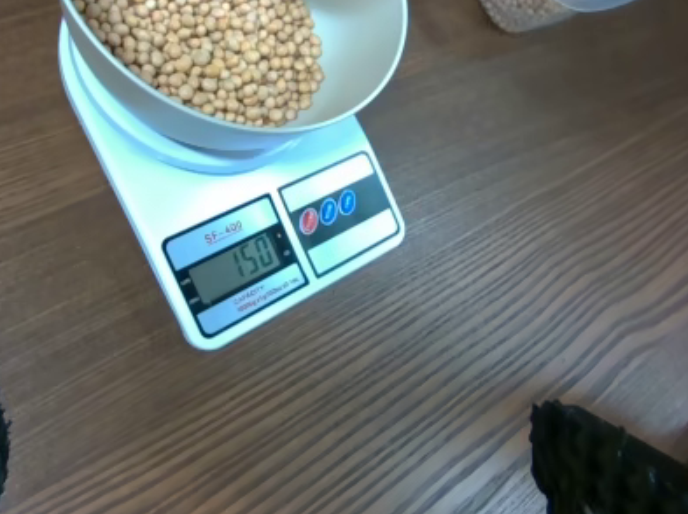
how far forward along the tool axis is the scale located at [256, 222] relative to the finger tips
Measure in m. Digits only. 0.206
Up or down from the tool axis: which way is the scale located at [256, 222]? down
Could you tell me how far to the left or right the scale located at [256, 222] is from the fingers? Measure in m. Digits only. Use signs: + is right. -0.014
